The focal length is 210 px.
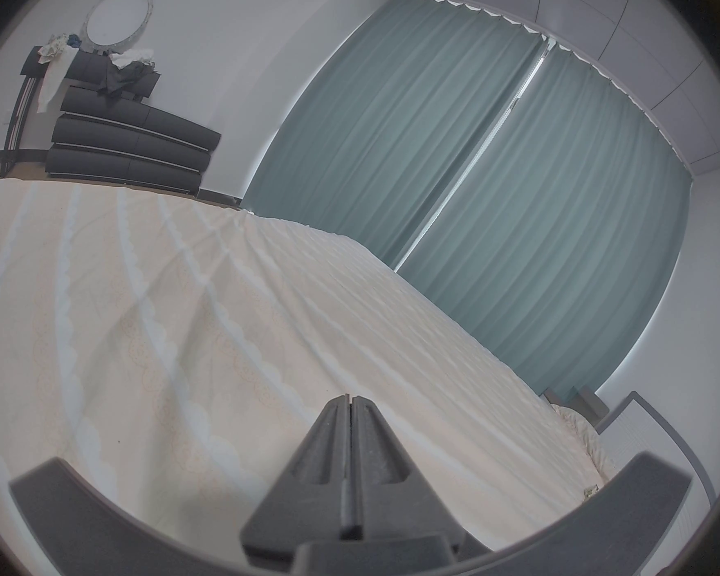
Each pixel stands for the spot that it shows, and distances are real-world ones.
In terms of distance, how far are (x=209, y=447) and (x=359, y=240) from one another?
1.45 metres

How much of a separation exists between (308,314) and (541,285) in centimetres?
144.7

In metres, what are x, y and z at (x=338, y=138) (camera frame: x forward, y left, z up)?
(1.426, 0.156, 1.154)

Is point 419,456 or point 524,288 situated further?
point 524,288

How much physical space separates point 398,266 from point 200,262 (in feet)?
4.10

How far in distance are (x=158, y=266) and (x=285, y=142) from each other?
1947 mm

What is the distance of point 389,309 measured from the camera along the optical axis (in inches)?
20.61

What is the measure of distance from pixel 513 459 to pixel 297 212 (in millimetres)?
1820

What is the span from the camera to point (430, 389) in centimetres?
31.6

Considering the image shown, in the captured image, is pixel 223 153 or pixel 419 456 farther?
pixel 223 153

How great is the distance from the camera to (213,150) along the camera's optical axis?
1262 millimetres

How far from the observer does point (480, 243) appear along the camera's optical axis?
3.943 ft

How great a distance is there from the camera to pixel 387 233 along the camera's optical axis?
4.583ft

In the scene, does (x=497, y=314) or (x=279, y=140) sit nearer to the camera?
(x=497, y=314)

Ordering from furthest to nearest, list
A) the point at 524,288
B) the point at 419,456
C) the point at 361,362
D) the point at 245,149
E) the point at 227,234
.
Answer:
the point at 245,149 → the point at 524,288 → the point at 227,234 → the point at 361,362 → the point at 419,456

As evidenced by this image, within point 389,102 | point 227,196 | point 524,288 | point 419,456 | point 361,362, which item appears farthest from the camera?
point 227,196

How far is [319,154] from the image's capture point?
149.7 centimetres

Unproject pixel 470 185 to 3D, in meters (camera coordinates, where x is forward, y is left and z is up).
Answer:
(1.173, -0.698, 0.639)

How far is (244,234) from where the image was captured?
0.38 metres

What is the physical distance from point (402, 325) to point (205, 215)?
47.9cm

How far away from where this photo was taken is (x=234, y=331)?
18.5 cm

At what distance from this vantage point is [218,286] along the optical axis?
0.22 m

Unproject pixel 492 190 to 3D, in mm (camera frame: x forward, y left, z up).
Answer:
(1130, -823, 602)
